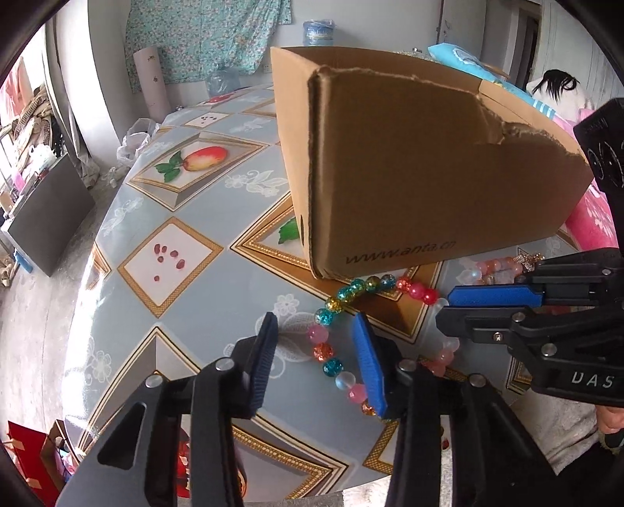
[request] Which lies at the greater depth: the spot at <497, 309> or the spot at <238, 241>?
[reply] My answer is the spot at <238, 241>.
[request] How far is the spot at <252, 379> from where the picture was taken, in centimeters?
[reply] It's about 7.2 cm away.
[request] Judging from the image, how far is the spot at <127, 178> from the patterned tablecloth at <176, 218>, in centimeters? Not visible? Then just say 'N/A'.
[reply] The distance is about 15.3 cm.
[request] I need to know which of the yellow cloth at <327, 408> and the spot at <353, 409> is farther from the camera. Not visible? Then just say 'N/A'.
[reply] N/A
